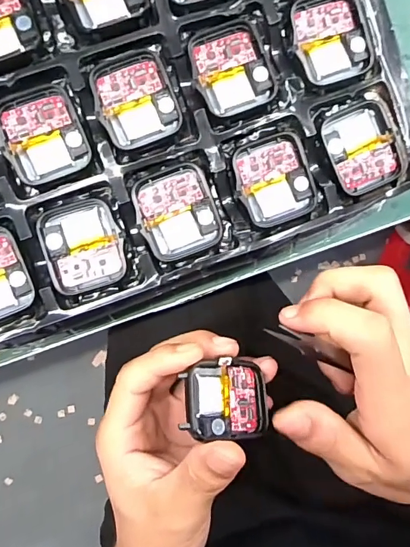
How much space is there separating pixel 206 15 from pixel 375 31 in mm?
84

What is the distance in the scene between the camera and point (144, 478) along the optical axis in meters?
0.218

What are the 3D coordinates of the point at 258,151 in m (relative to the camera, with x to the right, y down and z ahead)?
(0.027, -0.061, 0.213)

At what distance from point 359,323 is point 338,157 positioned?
0.087 metres

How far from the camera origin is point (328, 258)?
1.030 metres

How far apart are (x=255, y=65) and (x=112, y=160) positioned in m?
0.085

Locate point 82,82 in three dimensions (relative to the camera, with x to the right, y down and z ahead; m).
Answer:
(-0.059, -0.091, 0.203)

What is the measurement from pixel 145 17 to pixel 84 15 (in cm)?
2.9

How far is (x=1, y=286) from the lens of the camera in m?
0.204

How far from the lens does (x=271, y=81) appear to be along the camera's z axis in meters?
0.210

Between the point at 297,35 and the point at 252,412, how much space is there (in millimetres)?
187

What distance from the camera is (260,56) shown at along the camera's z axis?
0.689 ft

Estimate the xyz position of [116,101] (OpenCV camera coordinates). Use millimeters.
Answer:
(-43, -84, 207)

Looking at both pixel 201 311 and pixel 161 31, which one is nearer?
pixel 161 31

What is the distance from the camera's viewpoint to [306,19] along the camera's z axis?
20.9cm

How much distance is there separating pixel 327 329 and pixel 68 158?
14.7cm

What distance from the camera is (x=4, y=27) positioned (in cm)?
20.2

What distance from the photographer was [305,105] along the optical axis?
21.2 centimetres

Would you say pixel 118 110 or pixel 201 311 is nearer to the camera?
pixel 118 110

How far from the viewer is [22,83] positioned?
0.663 feet
